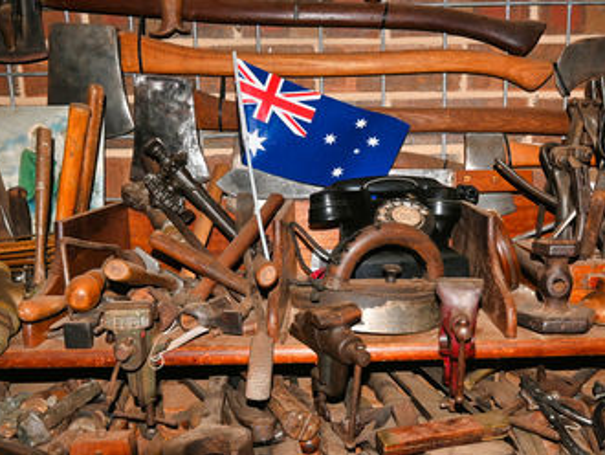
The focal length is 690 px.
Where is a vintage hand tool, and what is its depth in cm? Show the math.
Position in the image: (332, 63)
Edge pixels: (123, 55), (552, 70)
Apparent span = sqrt((552 - 123)^2 + (70 - 55)^2) = 429 px
True span: about 83.0 cm
Depth = focal length * true span / apparent span = 690 * 83.0 / 429 = 133.5 cm
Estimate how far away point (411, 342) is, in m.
0.97
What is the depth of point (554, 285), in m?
0.98
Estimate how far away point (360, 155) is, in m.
1.31
